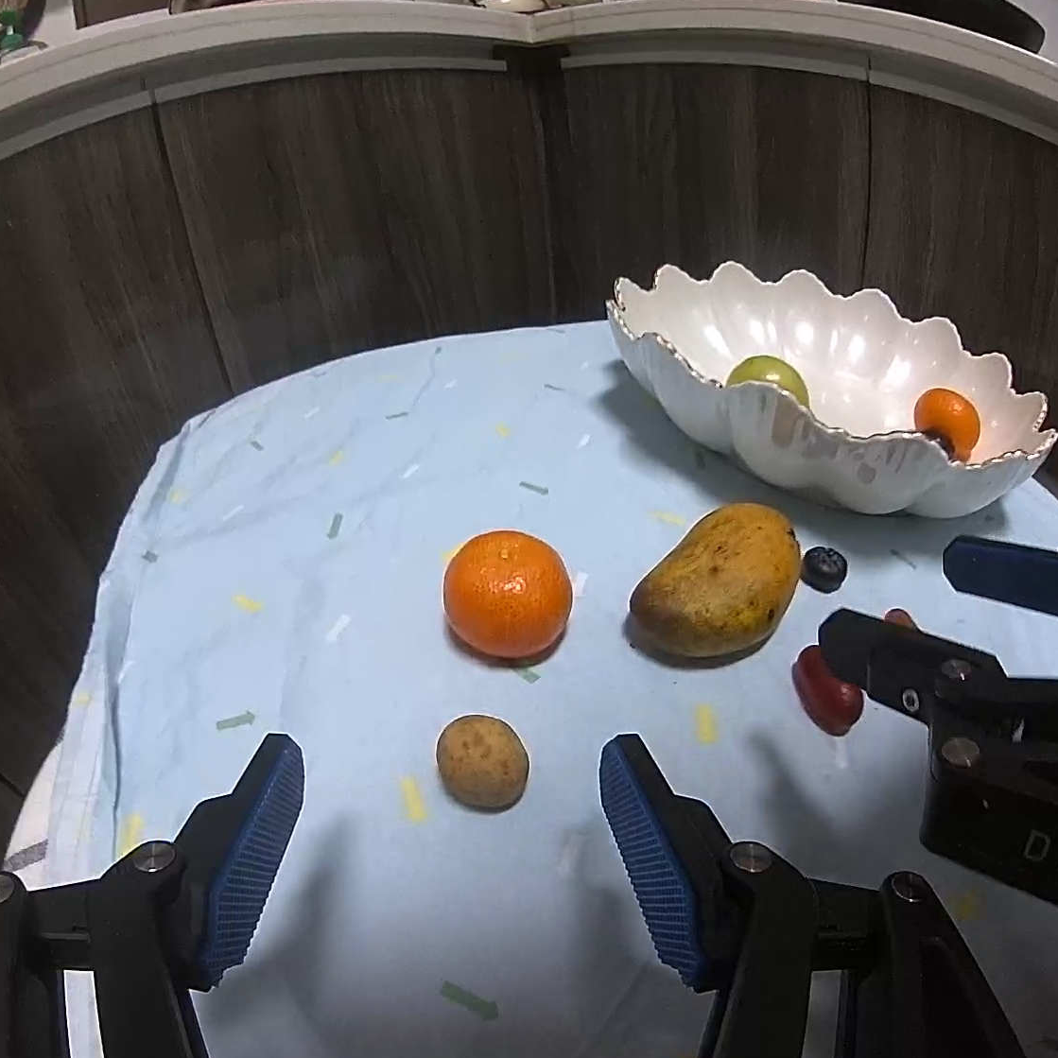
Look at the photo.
To pick up the small brown fruit, how wide is it across? Report lengths in meters. Answer in JSON.
=> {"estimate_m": 0.026}
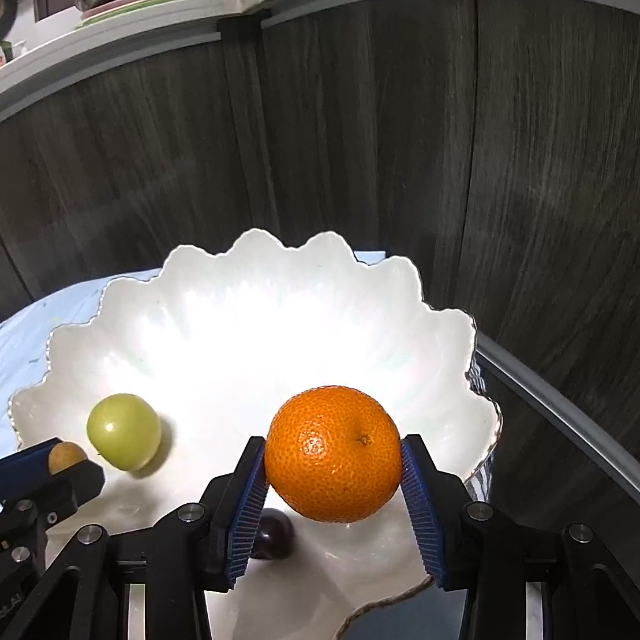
To pick up the mandarin, how wide is it across? Report lengths in meters. Answer in JSON.
=> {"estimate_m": 0.042}
